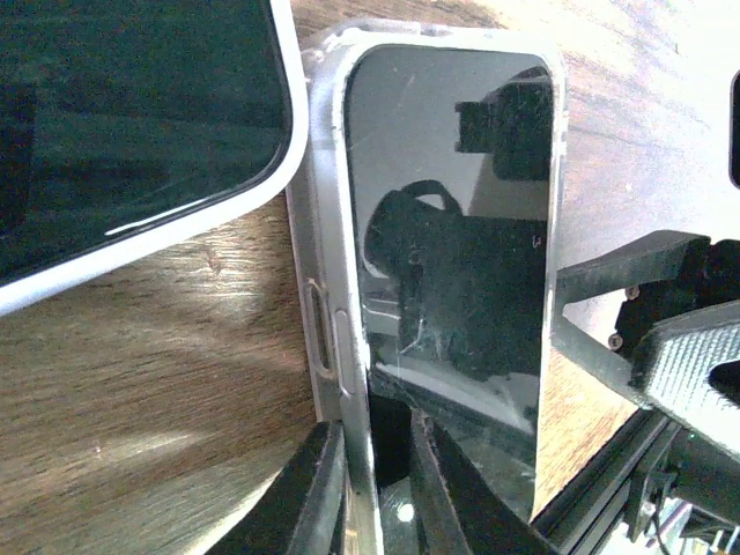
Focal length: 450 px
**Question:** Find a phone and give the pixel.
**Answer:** (127, 115)

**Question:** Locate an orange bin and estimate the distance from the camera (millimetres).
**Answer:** Not in frame

